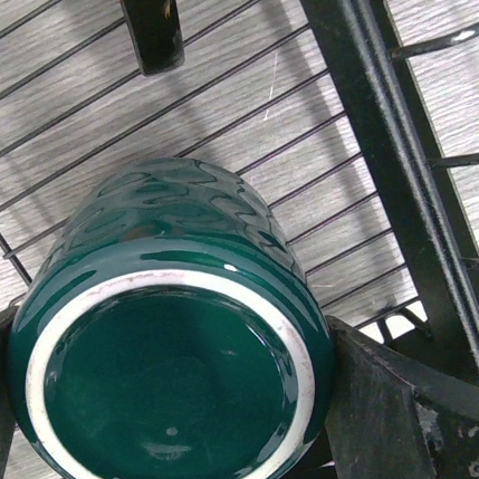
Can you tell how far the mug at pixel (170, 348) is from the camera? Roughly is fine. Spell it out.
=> eleven centimetres
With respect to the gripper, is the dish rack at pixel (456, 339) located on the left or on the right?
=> right
